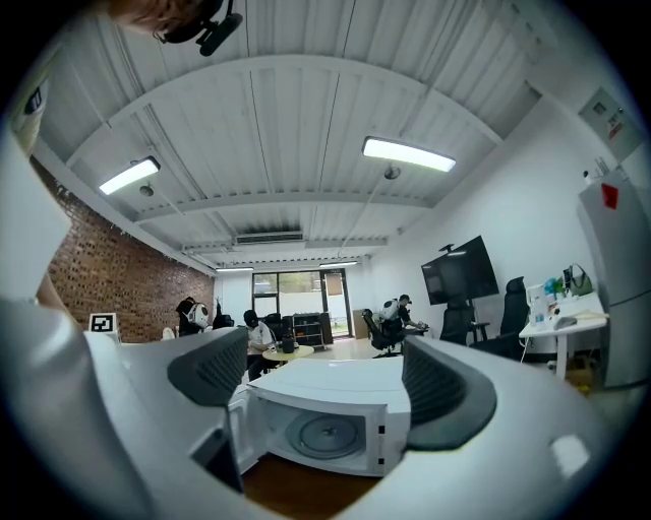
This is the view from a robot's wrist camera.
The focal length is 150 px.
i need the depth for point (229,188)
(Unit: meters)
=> 2.24 meters
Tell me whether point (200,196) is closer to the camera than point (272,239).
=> yes
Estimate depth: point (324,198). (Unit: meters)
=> 2.66 meters
